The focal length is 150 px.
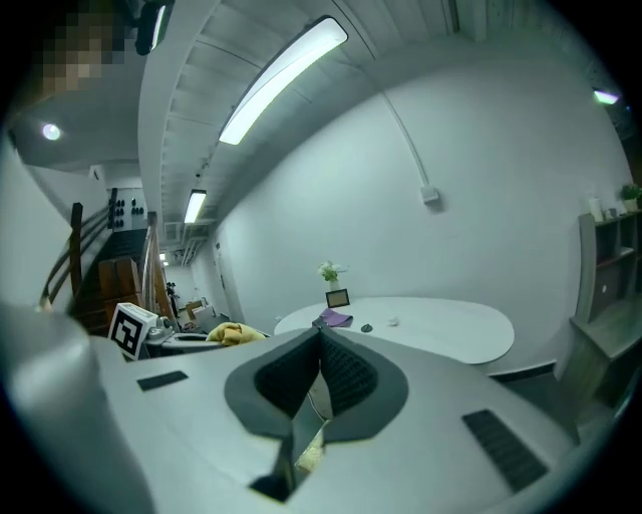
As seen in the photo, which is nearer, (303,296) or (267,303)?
(303,296)

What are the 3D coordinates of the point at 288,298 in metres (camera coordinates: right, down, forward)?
(-0.354, 0.488, 1.628)

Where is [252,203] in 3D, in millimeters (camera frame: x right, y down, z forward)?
(-897, -683, 1844)

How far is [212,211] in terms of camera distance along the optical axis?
282.3 cm

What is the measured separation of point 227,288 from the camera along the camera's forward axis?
296.7 centimetres

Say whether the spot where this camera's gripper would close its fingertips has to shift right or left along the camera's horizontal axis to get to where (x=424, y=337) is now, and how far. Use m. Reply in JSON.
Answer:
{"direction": "right", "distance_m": 0.403}

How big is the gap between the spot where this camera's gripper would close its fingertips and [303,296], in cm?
141.9

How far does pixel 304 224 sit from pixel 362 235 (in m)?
0.549

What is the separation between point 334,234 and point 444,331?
0.921m

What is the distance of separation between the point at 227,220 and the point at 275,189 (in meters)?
1.543

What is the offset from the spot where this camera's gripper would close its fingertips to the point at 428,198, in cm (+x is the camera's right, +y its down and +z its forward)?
(61.0, -36.8, 59.8)

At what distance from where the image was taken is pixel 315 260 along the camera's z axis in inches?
51.58

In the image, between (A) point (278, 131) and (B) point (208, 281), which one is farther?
(B) point (208, 281)

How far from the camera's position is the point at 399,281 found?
90.7cm

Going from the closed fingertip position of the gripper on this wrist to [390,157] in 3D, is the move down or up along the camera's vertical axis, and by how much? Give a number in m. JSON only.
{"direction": "up", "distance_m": 0.677}

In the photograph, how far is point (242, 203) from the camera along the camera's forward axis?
79.81 inches

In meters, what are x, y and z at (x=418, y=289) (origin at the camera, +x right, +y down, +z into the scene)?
(0.617, 0.217, 0.836)

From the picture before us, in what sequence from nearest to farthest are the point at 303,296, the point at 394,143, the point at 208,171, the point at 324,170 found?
the point at 394,143 → the point at 324,170 → the point at 303,296 → the point at 208,171

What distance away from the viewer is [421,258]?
31.80 inches

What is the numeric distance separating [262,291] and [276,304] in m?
0.319

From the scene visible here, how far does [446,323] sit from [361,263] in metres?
0.654

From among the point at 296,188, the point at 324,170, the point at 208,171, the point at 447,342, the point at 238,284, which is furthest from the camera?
the point at 238,284

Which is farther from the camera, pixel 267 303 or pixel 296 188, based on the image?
pixel 267 303

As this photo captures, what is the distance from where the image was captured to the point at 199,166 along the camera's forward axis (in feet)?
4.879

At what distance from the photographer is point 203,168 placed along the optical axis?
1527 millimetres

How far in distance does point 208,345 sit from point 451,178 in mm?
1165

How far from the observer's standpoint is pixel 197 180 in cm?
173.4
